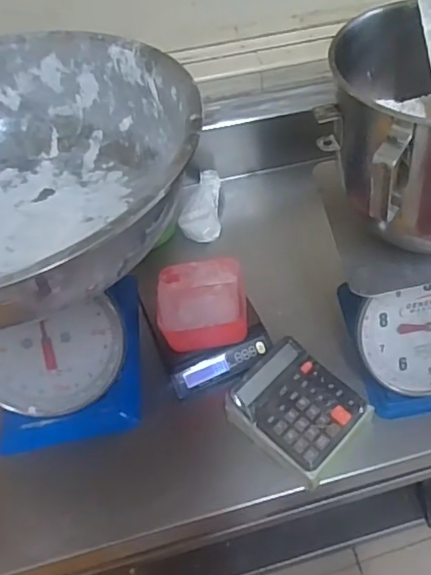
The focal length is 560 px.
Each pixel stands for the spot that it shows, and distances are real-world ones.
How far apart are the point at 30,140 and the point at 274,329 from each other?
0.44m

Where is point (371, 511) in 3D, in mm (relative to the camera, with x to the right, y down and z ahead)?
(381, 532, 1341)

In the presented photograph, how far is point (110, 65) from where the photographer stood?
2.419 feet

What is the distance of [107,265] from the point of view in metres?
0.56

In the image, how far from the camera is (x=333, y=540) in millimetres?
1379

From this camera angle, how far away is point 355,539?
1.37 m

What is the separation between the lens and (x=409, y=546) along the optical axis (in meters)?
1.35

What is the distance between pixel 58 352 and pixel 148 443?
7.00 inches

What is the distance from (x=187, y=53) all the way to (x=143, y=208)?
63.9 centimetres

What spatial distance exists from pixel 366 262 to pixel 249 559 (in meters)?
1.00

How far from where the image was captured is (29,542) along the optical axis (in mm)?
778

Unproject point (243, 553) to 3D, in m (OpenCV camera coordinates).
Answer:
(0.078, 0.628, 1.389)

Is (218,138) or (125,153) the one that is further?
(218,138)

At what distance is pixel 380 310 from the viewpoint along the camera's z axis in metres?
0.73

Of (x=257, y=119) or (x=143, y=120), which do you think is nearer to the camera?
(x=143, y=120)

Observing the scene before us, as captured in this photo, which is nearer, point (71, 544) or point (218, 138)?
point (71, 544)

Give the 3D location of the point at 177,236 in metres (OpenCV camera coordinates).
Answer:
(-0.062, -0.097, 1.050)

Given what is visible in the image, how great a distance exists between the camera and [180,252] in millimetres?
1026

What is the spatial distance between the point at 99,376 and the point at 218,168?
503 millimetres

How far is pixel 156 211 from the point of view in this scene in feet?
1.88

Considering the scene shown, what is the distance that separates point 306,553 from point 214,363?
2.575 ft

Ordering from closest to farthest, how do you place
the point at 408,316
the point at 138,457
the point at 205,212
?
the point at 408,316 < the point at 138,457 < the point at 205,212

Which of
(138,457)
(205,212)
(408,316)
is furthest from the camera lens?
(205,212)
